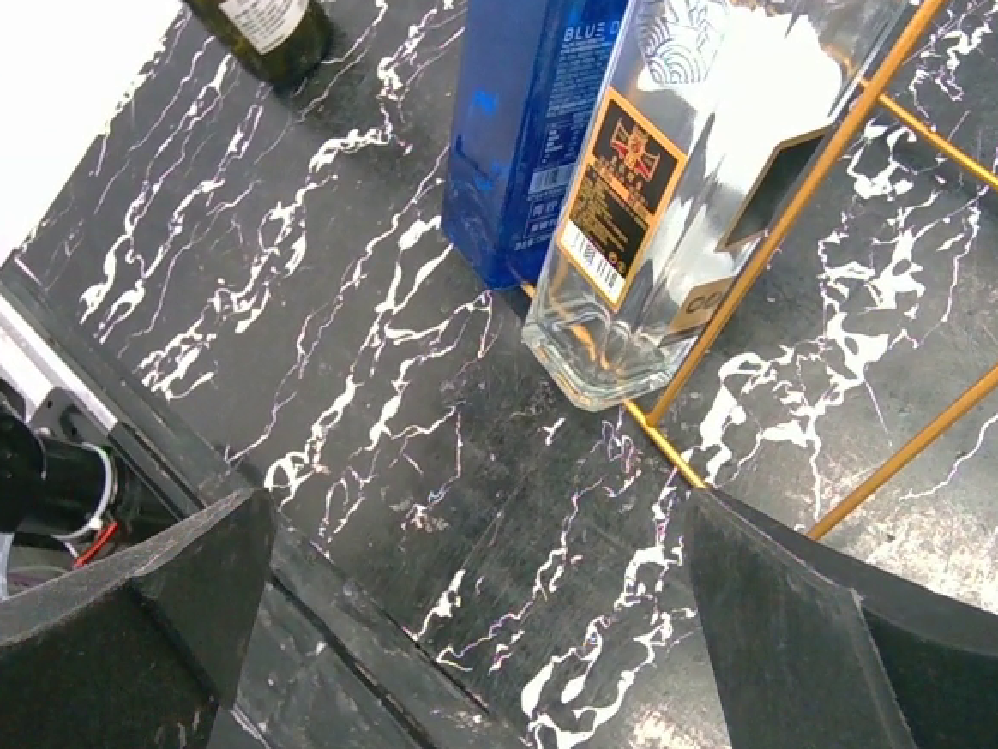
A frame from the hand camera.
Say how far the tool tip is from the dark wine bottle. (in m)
roughly 0.445 metres
